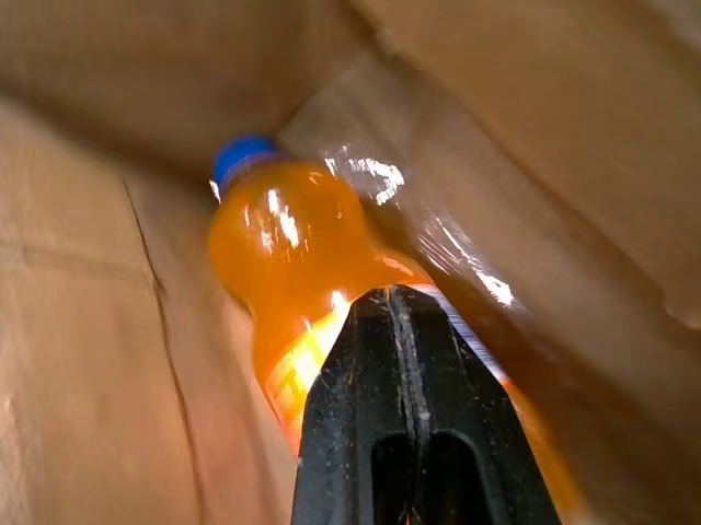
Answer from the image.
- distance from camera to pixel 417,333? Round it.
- 7 centimetres
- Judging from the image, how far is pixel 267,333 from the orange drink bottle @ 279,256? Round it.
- 2 centimetres
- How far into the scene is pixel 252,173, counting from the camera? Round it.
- 13 centimetres
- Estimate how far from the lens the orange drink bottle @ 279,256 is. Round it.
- 12 centimetres
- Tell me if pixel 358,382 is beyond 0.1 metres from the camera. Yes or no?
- no
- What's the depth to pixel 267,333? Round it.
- 11 centimetres
